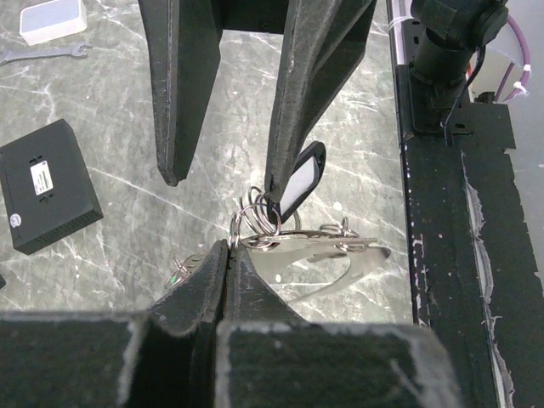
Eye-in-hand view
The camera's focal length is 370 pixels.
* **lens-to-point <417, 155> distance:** 0.44 metres.
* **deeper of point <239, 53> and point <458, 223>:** Point <239, 53>.
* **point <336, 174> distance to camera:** 0.44 metres.
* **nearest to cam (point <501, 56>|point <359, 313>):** Point <359, 313>.
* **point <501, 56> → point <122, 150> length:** 0.52 metres.
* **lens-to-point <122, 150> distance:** 0.48 metres.
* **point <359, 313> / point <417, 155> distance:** 0.20 metres.
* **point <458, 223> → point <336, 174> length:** 0.14 metres.
